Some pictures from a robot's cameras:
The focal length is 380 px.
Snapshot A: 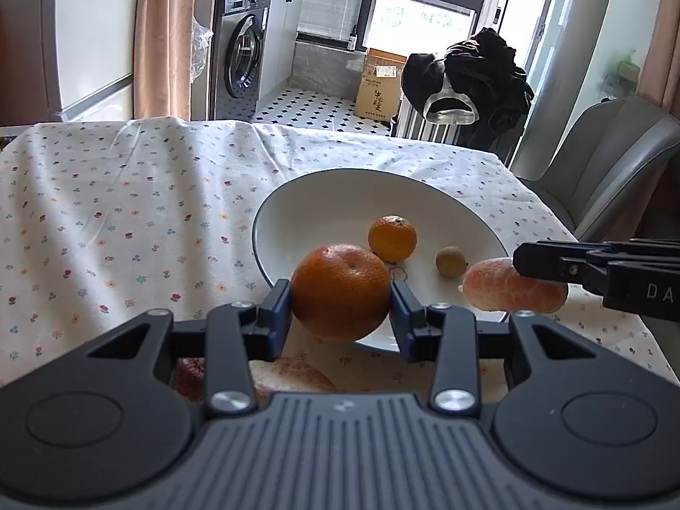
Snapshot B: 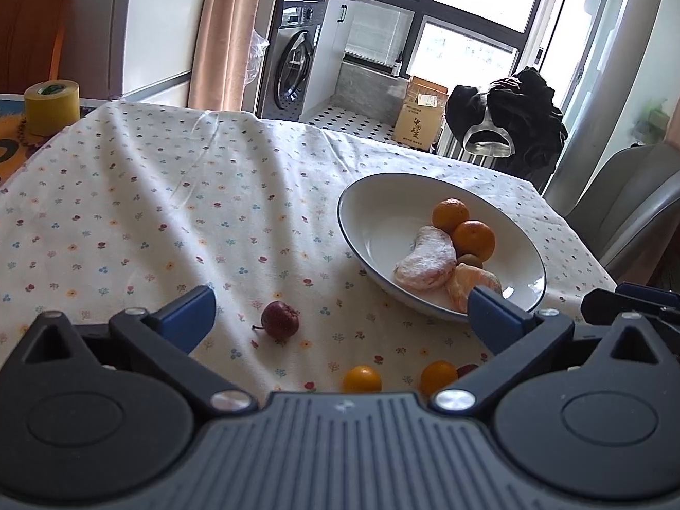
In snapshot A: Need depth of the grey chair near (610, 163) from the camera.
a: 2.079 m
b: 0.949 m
b: 0.949 m
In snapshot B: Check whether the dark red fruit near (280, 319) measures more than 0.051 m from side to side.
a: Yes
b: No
b: No
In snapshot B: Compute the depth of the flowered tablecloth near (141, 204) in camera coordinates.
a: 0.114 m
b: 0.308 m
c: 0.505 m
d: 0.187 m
b: 0.308 m
